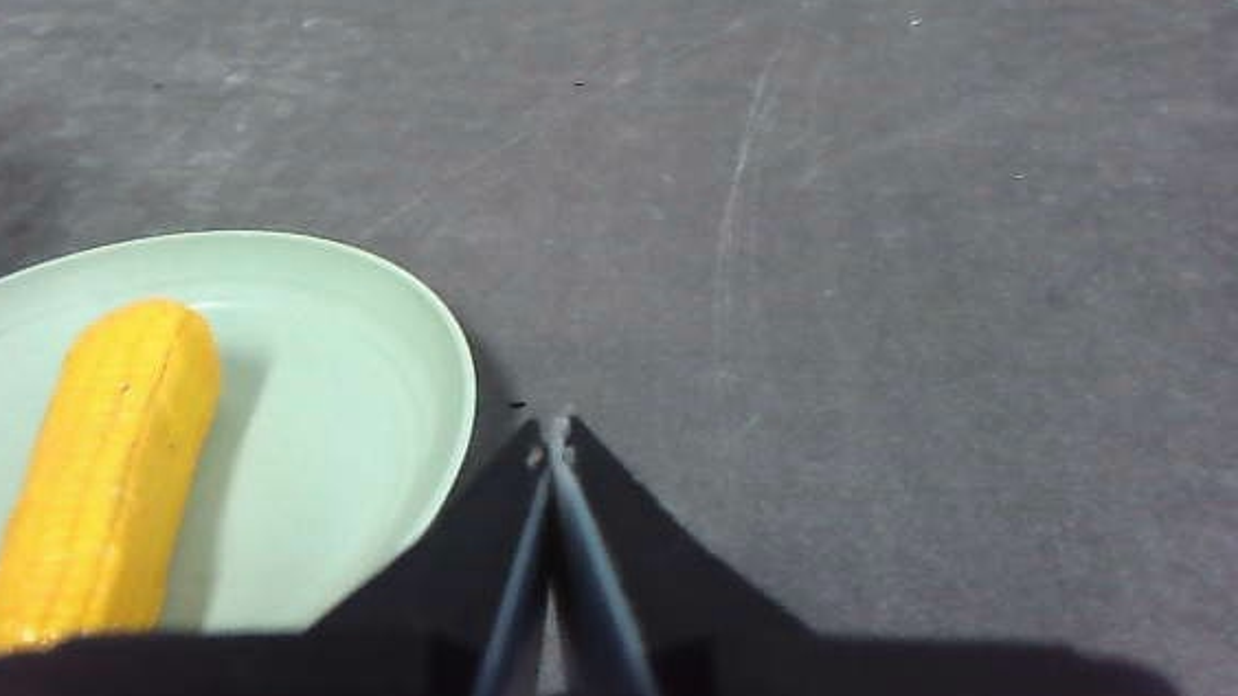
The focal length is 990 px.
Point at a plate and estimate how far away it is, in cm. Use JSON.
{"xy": [343, 424], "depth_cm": 30.2}
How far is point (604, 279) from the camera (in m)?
0.367
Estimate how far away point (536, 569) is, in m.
0.108
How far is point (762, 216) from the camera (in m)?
0.398
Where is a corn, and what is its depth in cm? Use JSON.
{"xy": [93, 523], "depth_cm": 23.0}
